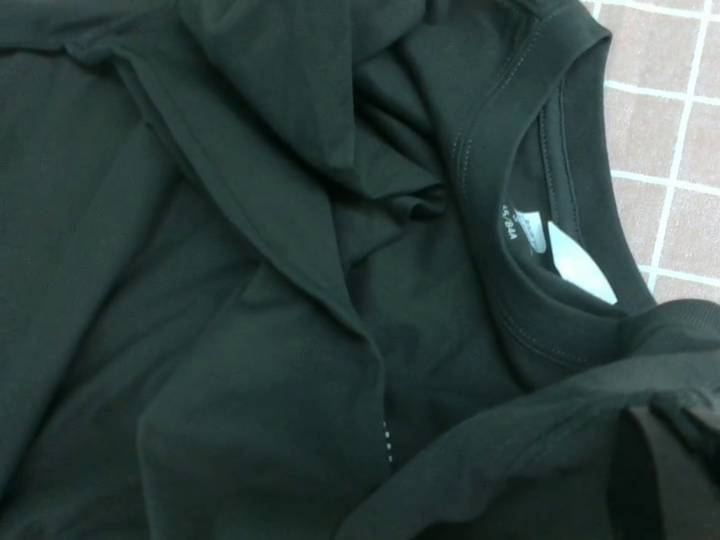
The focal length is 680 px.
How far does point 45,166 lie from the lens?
0.330 metres

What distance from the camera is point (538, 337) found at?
0.270m

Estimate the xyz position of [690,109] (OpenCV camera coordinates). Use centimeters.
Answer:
(14.5, -7.1, 29.1)

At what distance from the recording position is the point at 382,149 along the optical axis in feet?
0.980

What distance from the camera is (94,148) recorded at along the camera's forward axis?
33.0 centimetres

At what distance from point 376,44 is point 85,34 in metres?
0.140

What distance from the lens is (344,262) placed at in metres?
0.293

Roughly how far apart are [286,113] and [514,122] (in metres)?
0.096

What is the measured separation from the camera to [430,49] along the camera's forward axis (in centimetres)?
29.9

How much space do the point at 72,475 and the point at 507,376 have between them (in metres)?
0.187

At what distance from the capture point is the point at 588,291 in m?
0.275

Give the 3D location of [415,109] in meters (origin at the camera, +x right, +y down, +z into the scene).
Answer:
(0.024, -0.070, 0.296)

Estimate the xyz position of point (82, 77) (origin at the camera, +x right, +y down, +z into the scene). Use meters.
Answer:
(-0.130, -0.091, 0.337)

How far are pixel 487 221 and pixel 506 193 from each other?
0.016 meters

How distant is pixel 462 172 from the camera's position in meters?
0.284

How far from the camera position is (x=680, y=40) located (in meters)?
0.295

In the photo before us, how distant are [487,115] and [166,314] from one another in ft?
0.533

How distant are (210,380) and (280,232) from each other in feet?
0.221
